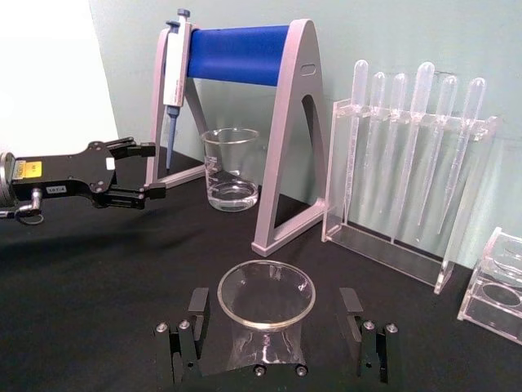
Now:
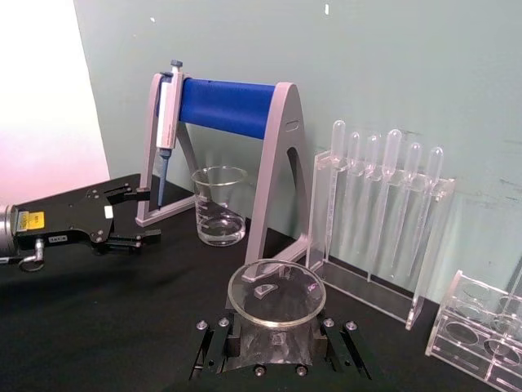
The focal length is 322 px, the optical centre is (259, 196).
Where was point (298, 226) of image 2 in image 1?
[314, 191]
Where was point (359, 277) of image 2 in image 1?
[381, 240]
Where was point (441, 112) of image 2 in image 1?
[482, 43]
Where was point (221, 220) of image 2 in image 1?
[232, 185]
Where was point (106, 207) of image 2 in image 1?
[108, 159]
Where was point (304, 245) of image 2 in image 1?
[321, 209]
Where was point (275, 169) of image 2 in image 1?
[289, 117]
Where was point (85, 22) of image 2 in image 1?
out of view
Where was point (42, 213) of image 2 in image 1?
[39, 163]
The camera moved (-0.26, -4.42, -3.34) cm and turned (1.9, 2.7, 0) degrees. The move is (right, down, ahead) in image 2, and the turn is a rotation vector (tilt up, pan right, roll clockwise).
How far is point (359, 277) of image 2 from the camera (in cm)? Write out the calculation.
In image 1: (381, 240)
Lens distortion: small
Without the rotation = (381, 240) rotated by (-1.9, -2.7, 0) degrees = (365, 250)
Parallax in y = 250 - 277 = -27 px
Pixels from centre = 250 - 196 = 54 px
Depth = (focal length * move down - pixels from centre * move ahead) / parallax = (322 * (-4.42) - 54 * (-3.34)) / (-27) = (-1423.24 - (-180.36)) / (-27) = -1242.88 / (-27) = 46.0 cm
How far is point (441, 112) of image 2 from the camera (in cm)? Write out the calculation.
In image 1: (482, 43)
Lens distortion: small
Without the rotation = (482, 43) rotated by (-1.9, -2.7, 0) degrees = (457, 60)
Parallax in y = 60 - 112 = -52 px
Pixels from centre = 60 - 196 = -136 px
Depth = (focal length * move down - pixels from centre * move ahead) / parallax = (322 * (-4.42) - (-136) * (-3.34)) / (-52) = (-1423.24 - 454.24) / (-52) = -1877.48 / (-52) = 36.1 cm
